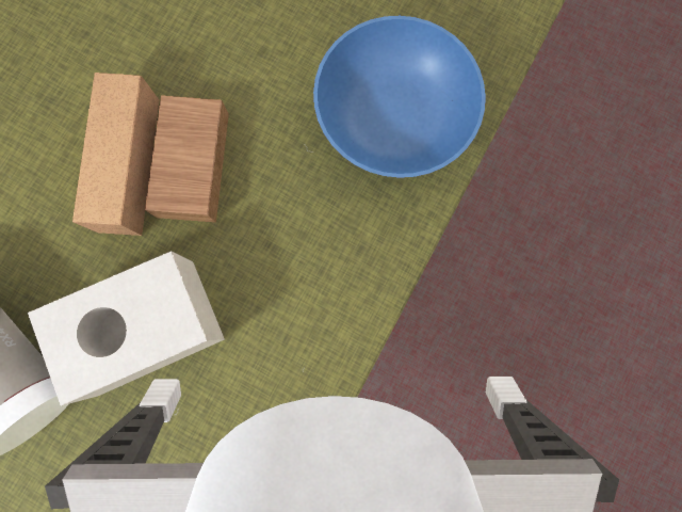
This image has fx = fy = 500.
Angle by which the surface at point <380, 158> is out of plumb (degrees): 52
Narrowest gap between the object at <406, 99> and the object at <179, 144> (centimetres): 7.7
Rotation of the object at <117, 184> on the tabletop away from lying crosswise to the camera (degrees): 86
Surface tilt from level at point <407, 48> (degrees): 50
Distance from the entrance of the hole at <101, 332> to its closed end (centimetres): 3.6
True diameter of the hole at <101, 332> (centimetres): 3.5
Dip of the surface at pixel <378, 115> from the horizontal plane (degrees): 0
